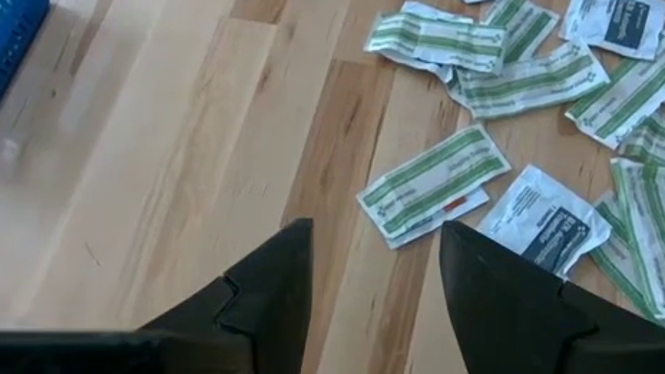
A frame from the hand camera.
Q1. I need to know: is point (648, 19) over 0.4 m from the camera? Answer yes or no.
A1. no

Q2. Kindly provide the distance between point (452, 274) and point (632, 283). Roughly is fine.
A2. It's about 0.20 m.

Q3. Depth estimate for point (632, 283), please. Roughly is fine.
A3. 0.24 m, roughly.

